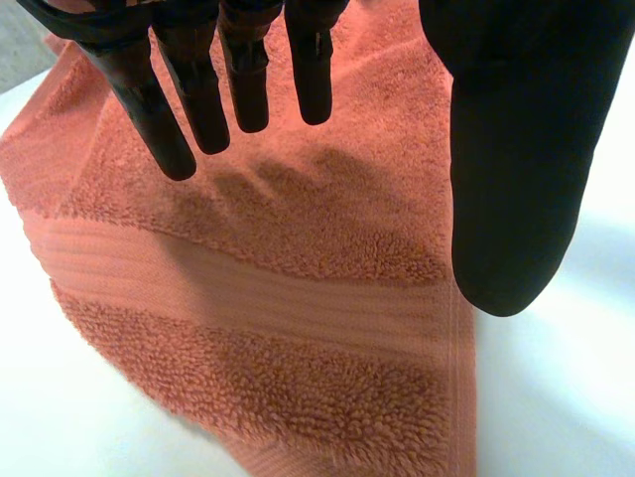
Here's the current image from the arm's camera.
Prompt: From where this photo was taken, how far away is point 532,400? Give it in cm. Roughly is fine. Reply in plain English.
Response: From where the picture was taken, point 532,400 is about 16 cm away.

Prompt: If you measured straight from point 98,426 to point 582,310 with a ruler, what would you get? Give it in cm. Roughly is fine. Reply in plain English.
Response: The distance separating point 98,426 and point 582,310 is roughly 24 cm.

Prompt: Distance of point 619,393 from the lens? Give it in cm. Roughly is fine. Reply in plain English.
Response: From the viewpoint of this photo, point 619,393 is 15 cm away.

Prompt: checking depth order, point 91,426 or point 540,318 nearer the camera? Reply in plain English.
Response: Weighing point 91,426 against point 540,318 for camera distance, the nearer is point 540,318.

